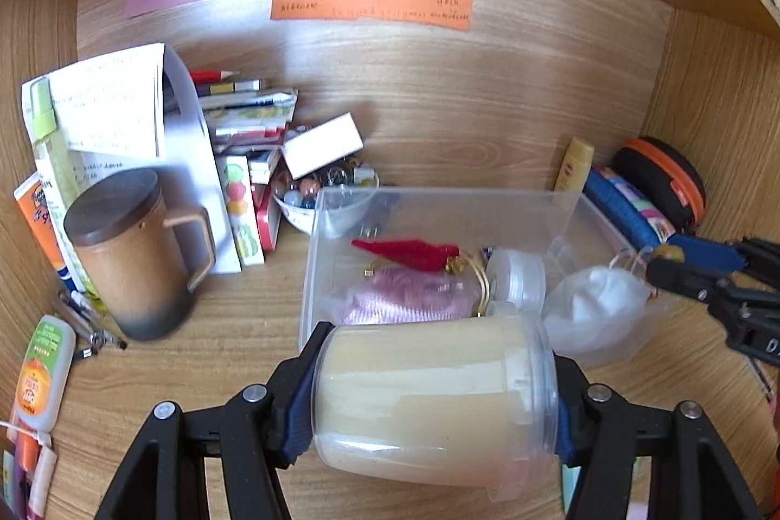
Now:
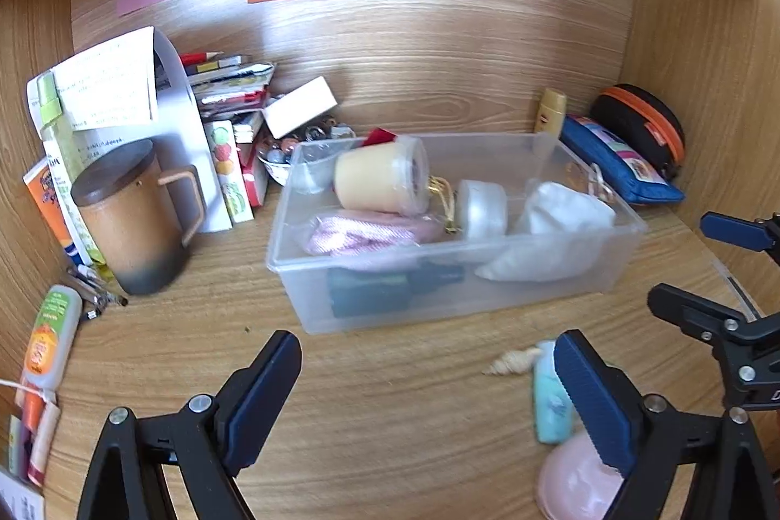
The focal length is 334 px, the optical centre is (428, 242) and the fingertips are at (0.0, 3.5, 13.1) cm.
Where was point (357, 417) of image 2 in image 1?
[389, 495]
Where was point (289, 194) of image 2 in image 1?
[316, 256]
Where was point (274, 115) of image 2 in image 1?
[293, 153]
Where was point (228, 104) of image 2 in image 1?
[244, 138]
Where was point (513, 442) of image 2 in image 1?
[541, 514]
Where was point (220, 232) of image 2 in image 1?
[228, 275]
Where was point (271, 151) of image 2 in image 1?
[288, 191]
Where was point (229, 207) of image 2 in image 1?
[239, 249]
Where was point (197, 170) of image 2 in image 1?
[207, 213]
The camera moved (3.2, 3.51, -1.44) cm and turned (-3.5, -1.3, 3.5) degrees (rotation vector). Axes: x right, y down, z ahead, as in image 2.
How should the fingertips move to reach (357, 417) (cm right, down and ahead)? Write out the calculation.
Same point in image 1: (389, 495)
Lens distortion: too large to triangulate
Estimated depth ≈ 17.5 cm
Right of the camera ≈ -4.2 cm
Down from the camera ≈ 10.4 cm
Offset = (right, down, depth) - fingertips = (-4.2, 10.4, 17.5) - (0.0, 3.5, 13.1) = (-4.2, 6.9, 4.4) cm
Between the fingers? no
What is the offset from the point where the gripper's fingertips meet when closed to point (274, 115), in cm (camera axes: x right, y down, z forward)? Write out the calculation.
Same point in image 1: (293, 153)
Lens distortion: too large to triangulate
Estimated depth ≈ 28.5 cm
Right of the camera ≈ -15.1 cm
Down from the camera ≈ -12.4 cm
Offset = (right, down, depth) - fingertips = (-15.1, -12.4, 28.5) - (0.0, 3.5, 13.1) = (-15.1, -15.9, 15.4) cm
Between the fingers? no
